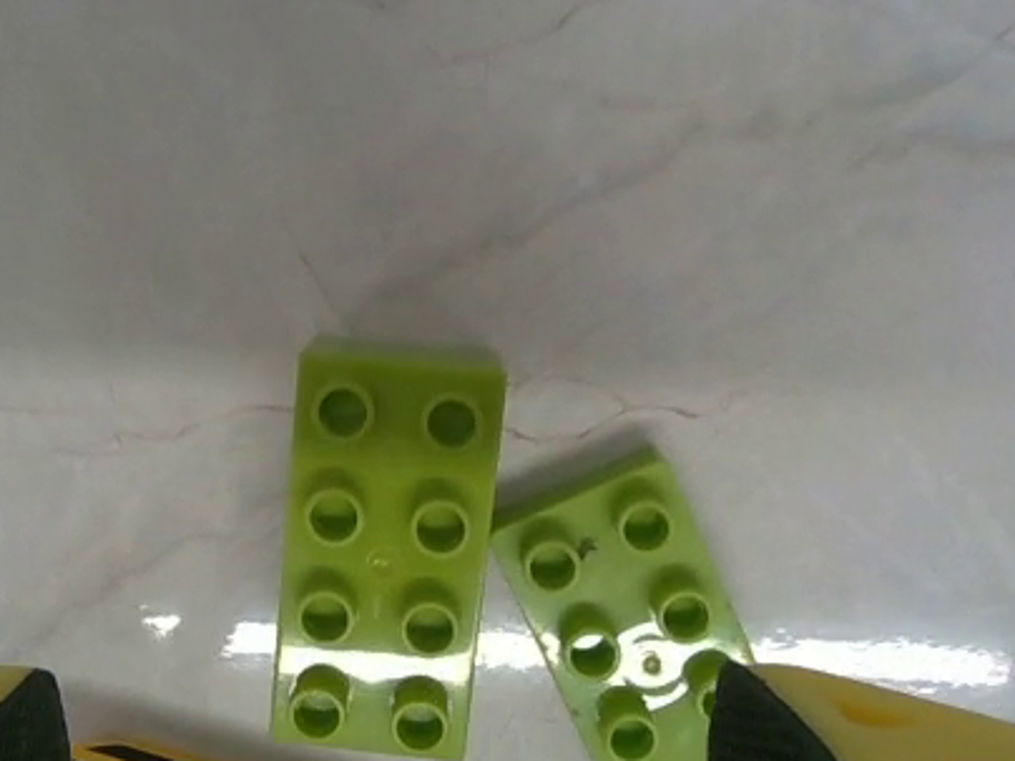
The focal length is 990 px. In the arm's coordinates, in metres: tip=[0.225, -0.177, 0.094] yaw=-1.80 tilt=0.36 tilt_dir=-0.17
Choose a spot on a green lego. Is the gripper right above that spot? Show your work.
Green lego: at (398, 428)
Where the gripper would land: (393, 538)
Gap right in the image ~ 0.001 m
Gap up in the image ~ 0.017 m
Image right, in the arm's axes = (cos(yaw), sin(yaw)) = (cos(-1.80), sin(-1.80)) = (-0.227, -0.974)
Image up, in the arm's axes = (-sin(yaw), cos(yaw)) = (0.974, -0.227)
Move = gap right * image right + gap up * image up = 0.001 * (-0.227, -0.974) + 0.017 * (0.974, -0.227) = (0.016, -0.005) m
Target = tip + move = (0.225, -0.177) + (0.016, -0.005) = (0.241, -0.182) m
Distance to move = sqrt(0.016**2 + (-0.005)**2) = 0.017 m
Lined up (within 0.02 m)? 0.017 < 0.02, so yes
